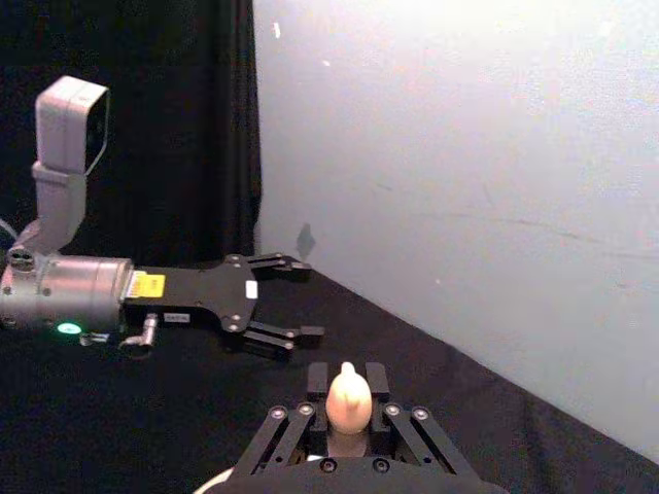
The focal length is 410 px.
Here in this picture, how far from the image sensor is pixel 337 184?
2.314 feet

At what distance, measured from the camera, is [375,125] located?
0.606 meters

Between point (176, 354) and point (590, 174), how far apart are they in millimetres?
473

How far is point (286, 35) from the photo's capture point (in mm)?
782

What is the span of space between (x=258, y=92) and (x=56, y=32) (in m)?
0.386

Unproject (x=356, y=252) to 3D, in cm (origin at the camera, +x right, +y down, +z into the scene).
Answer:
(5.0, 0.9, 68.4)

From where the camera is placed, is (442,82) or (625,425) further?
(442,82)

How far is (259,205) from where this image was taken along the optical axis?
0.977m

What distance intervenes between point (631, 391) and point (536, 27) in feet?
1.171

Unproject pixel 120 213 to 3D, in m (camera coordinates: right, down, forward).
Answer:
(-0.440, -0.072, 0.862)

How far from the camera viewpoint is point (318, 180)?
0.751 m

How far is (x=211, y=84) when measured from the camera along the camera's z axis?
896 millimetres

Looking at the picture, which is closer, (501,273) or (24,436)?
(24,436)

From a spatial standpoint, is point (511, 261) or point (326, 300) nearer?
point (511, 261)

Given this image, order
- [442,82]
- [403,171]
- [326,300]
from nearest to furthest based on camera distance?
[442,82] < [403,171] < [326,300]

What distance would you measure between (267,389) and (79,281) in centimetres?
21.5

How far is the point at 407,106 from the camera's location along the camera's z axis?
21.61 inches

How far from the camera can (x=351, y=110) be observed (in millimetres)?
649

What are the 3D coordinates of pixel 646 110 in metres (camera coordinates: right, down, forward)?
(0.264, -0.113, 0.332)

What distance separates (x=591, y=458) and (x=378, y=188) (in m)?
0.413

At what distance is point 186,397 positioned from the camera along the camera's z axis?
0.400 metres

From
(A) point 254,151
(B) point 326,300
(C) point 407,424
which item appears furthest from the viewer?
(A) point 254,151

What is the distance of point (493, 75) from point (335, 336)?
0.364 meters
